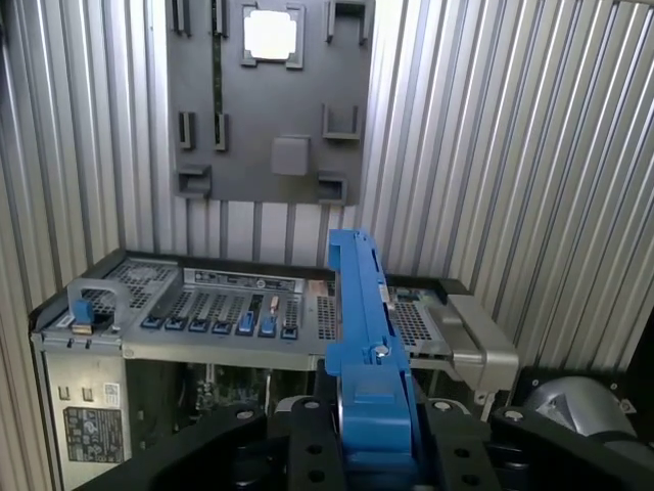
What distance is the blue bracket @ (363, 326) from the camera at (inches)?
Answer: Around 6.4 in.
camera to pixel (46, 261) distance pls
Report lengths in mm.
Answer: Around 471 mm.
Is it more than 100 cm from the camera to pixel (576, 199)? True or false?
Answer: False.
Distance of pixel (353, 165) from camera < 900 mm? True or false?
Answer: True.
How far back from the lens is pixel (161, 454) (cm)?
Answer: Around 9.2 cm.
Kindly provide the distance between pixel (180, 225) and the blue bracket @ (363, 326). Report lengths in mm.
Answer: Around 362 mm.
